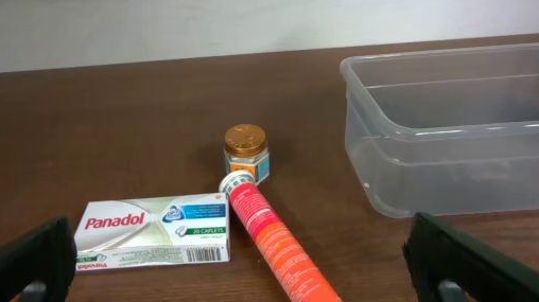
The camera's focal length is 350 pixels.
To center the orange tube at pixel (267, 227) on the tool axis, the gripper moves 2.0cm to the right and 12.0cm down.
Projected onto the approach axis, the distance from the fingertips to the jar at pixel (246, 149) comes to 19.8cm.
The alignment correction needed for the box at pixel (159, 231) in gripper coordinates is 6.3cm to the left and 12.7cm down.
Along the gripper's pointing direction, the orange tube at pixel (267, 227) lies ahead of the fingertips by 12.5cm.
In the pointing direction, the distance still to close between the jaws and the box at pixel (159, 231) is 12.7cm.
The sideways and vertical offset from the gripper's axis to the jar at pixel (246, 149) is 0.4cm to the right and 9.7cm down.
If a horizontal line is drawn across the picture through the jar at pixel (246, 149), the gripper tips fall below it.
